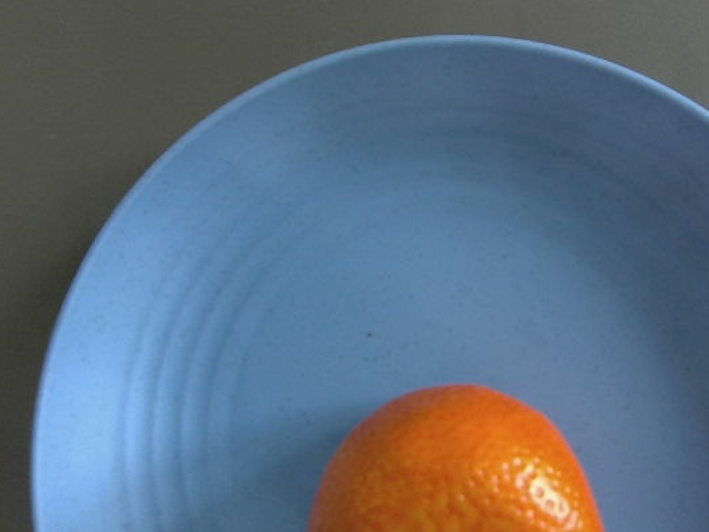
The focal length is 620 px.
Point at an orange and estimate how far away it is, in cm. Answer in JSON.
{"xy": [452, 460], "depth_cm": 13.5}
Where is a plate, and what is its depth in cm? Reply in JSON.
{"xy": [505, 215], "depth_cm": 18.7}
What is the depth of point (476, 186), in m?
0.188
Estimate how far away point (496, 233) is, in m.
0.188
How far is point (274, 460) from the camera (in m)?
0.191
